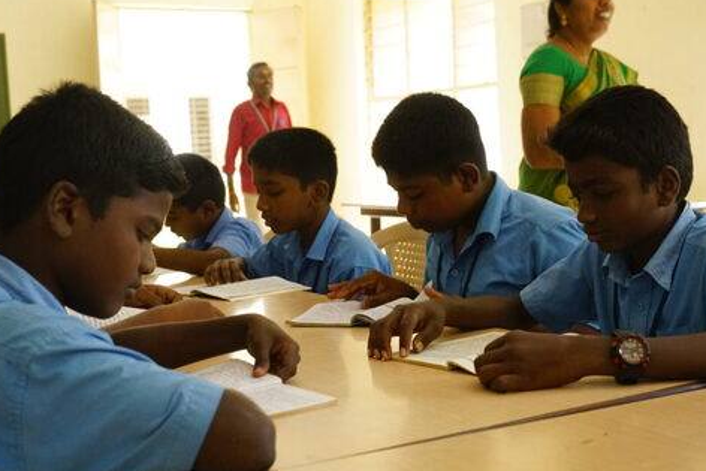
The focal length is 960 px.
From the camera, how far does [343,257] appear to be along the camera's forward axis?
2.60 metres

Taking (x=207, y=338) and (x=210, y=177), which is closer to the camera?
(x=207, y=338)

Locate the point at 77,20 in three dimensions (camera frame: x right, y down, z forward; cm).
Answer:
(-206, -161, 730)

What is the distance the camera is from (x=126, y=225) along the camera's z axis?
3.37ft

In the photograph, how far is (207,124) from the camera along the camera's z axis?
7.61 metres

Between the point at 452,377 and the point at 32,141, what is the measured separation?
2.26 ft

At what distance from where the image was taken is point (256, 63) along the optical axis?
7.24 m

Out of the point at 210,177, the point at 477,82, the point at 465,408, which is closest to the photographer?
the point at 465,408

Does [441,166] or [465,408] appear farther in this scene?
[441,166]

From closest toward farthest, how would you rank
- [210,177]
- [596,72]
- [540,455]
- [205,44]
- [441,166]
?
[540,455] < [441,166] < [596,72] < [210,177] < [205,44]

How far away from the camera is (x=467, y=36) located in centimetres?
633

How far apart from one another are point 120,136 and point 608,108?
86cm

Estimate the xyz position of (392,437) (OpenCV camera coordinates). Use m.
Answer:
(0.05, 0.23, 1.10)

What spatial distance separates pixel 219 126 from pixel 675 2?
408cm

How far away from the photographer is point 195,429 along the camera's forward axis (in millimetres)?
844

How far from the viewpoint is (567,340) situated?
1296 mm

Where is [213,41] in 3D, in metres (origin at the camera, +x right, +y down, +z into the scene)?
(-1.11, -1.55, 7.71)

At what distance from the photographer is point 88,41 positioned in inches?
290

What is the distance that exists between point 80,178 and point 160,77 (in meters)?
6.64

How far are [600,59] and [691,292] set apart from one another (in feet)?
4.34

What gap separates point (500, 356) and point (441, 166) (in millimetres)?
812

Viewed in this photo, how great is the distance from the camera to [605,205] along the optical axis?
154 centimetres

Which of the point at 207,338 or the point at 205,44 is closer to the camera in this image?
the point at 207,338
